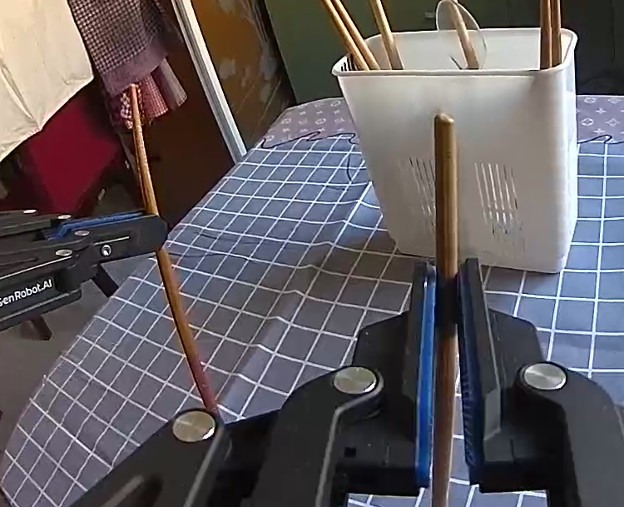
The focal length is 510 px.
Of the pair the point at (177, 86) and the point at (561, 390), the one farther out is the point at (177, 86).
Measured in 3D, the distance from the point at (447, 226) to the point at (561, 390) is 5.2 centimetres.
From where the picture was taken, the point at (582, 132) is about 42.4 centimetres away.
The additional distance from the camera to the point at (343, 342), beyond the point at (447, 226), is 23.6 centimetres.
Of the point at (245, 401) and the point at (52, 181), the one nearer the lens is the point at (245, 401).
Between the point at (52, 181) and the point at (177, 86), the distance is 45.4 centimetres.
